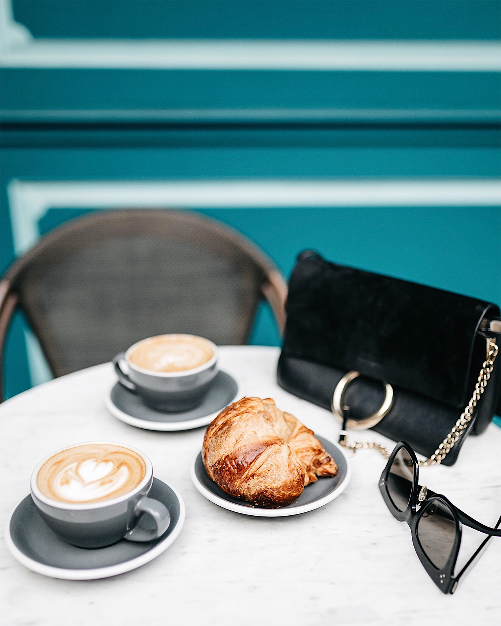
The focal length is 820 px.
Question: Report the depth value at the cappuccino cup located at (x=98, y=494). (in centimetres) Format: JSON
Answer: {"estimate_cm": 66.1}

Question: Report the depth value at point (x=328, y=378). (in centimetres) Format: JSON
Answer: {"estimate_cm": 93.3}

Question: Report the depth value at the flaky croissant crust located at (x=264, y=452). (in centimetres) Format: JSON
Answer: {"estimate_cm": 71.3}

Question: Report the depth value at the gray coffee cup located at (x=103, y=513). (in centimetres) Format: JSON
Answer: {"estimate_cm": 63.9}

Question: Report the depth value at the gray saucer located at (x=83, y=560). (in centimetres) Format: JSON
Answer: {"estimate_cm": 65.5}

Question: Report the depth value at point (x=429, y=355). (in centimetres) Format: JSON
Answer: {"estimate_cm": 83.6}

